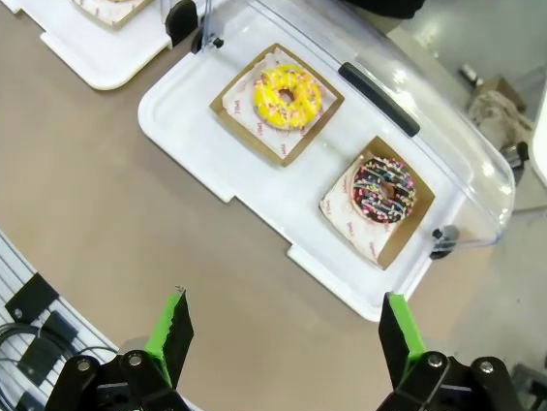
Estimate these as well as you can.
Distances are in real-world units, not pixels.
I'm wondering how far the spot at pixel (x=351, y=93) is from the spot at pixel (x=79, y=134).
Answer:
roughly 40.2 centimetres
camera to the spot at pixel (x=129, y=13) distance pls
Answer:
43.8 centimetres or so.
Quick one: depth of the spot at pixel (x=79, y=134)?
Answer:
Maybe 43.0 centimetres.
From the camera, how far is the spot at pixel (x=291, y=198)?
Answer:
About 46.8 centimetres.
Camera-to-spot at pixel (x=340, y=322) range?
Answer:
Maybe 46.5 centimetres.
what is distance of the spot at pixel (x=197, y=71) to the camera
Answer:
46.3 centimetres or so.
